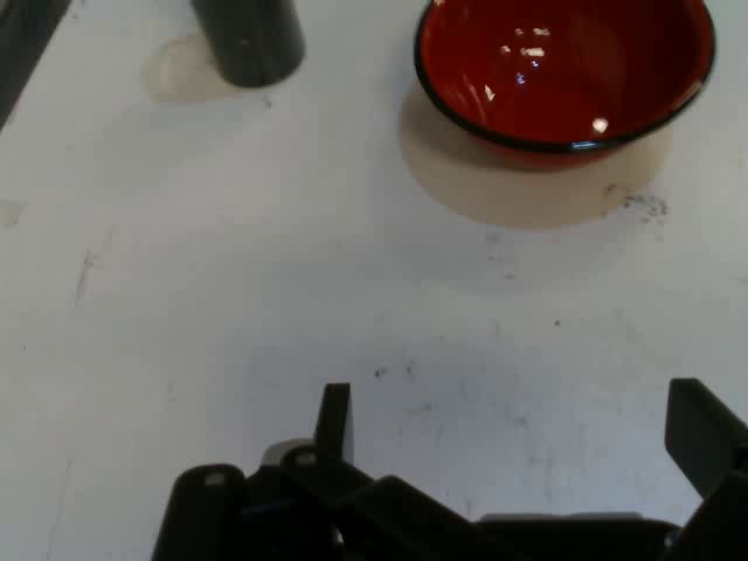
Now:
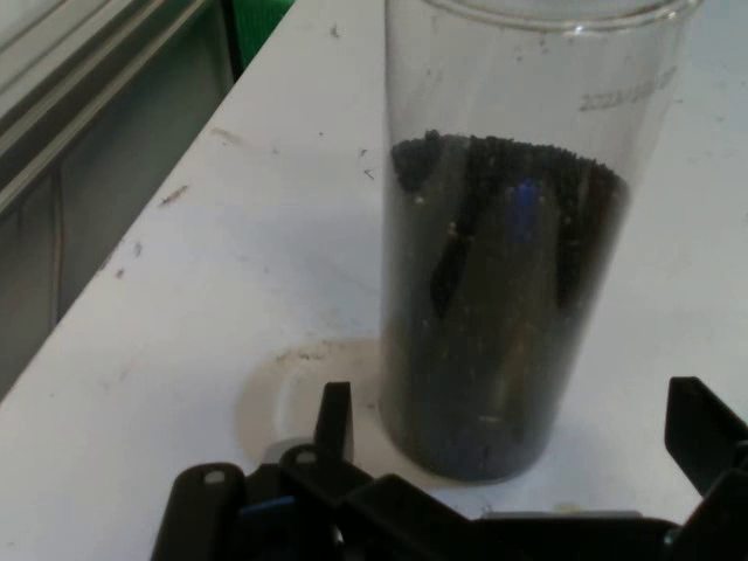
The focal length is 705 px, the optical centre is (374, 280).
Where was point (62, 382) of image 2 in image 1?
[53, 72]
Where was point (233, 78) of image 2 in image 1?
out of view
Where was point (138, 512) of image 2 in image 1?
[99, 121]
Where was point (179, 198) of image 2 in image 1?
out of view
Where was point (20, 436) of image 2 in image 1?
[37, 98]
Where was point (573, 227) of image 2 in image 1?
out of view
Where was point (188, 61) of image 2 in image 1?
out of view
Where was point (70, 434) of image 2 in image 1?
[61, 94]
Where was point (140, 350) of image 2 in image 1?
[92, 51]
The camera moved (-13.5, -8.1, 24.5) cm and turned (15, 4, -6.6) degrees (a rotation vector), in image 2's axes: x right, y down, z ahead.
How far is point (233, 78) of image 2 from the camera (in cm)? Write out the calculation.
Match in image 1: out of view, so can't triangulate
Depth by eye ≈ 87.1 cm
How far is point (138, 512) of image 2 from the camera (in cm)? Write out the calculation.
Match in image 1: (99, 121)
Lens distortion: small
With the camera's turn undone = (99, 121) rotated by (-15, -4, 6.6) degrees = (60, 273)
Parallax in y = 273 − 512 = -239 px
Pixels from centre = 273 − 280 = -7 px
Depth = (focal length × move down − pixels from centre × move ahead) / parallax = (705 × (-8.1) − (-7) × 24.5) / (-239) = (-5710.5 − (-171.5)) / (-239) = -5539 / (-239) = 23.2 cm
